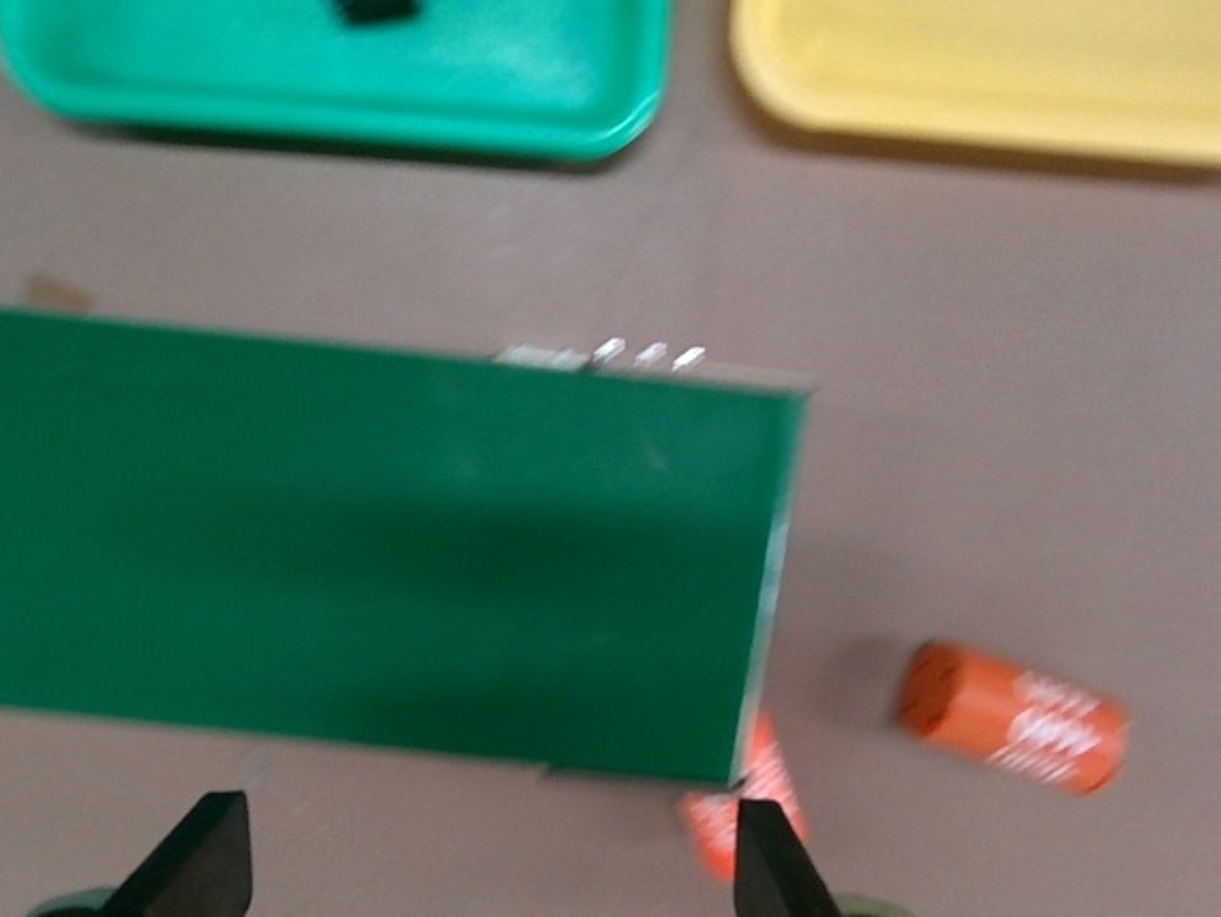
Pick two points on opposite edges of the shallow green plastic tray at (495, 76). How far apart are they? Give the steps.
Actual span ≈ 24.6 cm
Opposite edges: (16, 80), (662, 80)
Apparent span = 662 - 16 = 646 px
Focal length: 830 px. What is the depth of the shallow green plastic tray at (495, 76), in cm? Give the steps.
Depth = focal length · actual span / apparent span = 830 · 24.6 / 646 = 31.6 cm
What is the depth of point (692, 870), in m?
0.400
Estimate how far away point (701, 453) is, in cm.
29.5
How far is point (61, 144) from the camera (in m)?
0.339
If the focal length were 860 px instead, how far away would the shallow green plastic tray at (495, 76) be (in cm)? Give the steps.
Depth = focal length · actual span / apparent span = 860 · 24.6 / 646 = 32.7 cm
